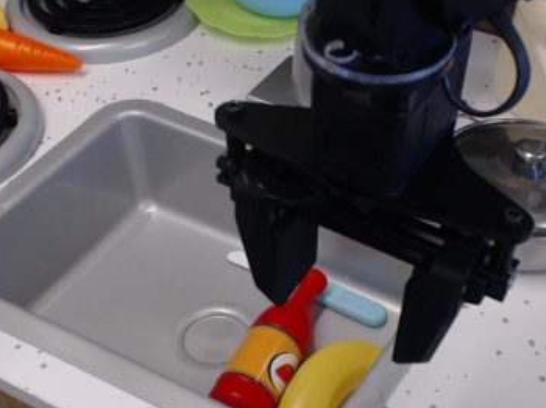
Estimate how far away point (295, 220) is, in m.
0.315
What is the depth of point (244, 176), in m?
0.292
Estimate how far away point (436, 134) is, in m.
0.278
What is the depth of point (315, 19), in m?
0.247
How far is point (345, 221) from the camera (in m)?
0.291
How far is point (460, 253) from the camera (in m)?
0.273
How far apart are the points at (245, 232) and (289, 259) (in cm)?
2.6
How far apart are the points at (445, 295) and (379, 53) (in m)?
0.078
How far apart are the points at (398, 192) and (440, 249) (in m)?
0.022
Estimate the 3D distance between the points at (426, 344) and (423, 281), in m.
0.029
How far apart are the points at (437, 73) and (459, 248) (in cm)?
5.7
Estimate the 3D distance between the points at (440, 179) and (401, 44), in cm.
5.6
